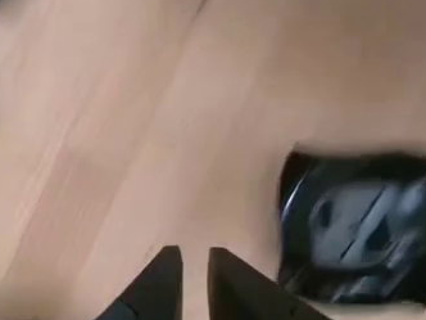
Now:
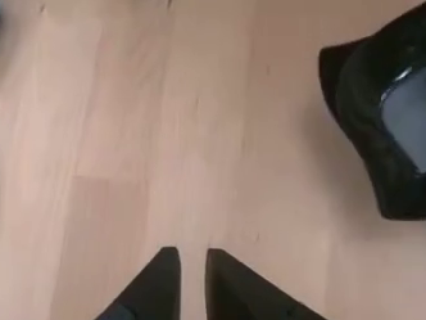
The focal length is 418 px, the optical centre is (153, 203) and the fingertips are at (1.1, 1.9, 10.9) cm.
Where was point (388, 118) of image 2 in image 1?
[318, 218]
